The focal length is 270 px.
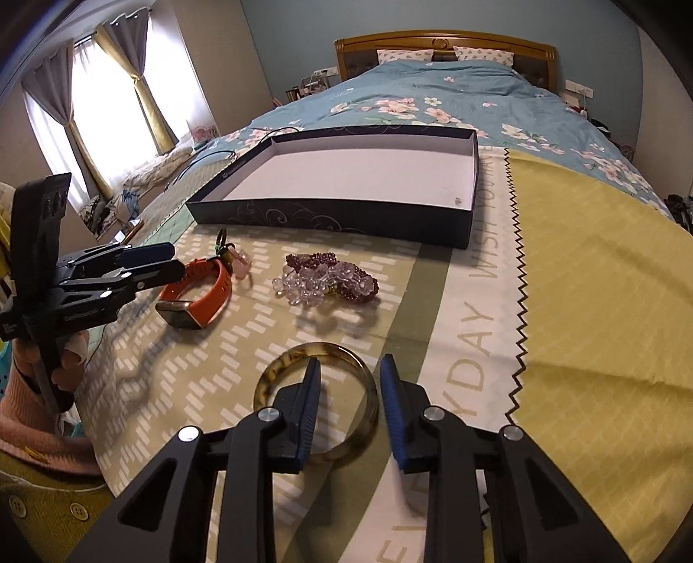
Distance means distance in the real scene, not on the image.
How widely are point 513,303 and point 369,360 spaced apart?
0.298ft

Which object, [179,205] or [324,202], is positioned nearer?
[324,202]

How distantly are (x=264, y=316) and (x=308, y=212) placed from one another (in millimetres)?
88

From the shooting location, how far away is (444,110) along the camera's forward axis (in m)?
0.634

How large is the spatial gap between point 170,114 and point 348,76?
5.608 ft

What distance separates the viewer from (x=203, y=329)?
0.562ft

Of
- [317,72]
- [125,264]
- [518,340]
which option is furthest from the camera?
[317,72]

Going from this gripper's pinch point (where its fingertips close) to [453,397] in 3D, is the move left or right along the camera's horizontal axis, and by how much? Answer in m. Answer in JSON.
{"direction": "right", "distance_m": 0.049}

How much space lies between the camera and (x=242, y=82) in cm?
183.7

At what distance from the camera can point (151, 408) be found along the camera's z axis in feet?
0.442

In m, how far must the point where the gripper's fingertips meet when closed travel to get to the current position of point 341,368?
0.007

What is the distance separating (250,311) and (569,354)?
0.200 m

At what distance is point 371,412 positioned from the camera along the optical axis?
117mm

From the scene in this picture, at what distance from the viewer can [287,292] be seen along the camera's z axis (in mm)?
174

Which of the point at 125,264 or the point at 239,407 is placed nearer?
the point at 239,407

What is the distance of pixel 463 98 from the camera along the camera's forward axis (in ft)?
2.510

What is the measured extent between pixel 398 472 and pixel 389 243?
14.6 centimetres

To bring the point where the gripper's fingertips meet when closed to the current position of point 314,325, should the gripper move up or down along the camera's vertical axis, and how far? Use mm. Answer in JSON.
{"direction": "up", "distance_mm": 21}

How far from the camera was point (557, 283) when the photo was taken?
135 mm

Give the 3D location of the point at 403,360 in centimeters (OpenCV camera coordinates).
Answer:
(2.8, 3.1, 13.0)

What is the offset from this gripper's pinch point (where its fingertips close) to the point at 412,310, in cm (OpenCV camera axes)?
(3.5, -3.1, 1.9)

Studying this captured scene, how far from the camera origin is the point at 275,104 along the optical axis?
2279mm

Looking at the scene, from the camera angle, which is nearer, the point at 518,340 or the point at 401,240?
the point at 518,340

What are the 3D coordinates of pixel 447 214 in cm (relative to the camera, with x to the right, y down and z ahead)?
(6.2, -5.4, 15.2)

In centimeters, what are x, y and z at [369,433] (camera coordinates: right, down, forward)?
(1.0, 6.1, 11.1)

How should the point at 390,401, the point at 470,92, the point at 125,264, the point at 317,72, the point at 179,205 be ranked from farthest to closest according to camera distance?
1. the point at 317,72
2. the point at 470,92
3. the point at 179,205
4. the point at 125,264
5. the point at 390,401

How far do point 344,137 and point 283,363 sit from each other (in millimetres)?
306
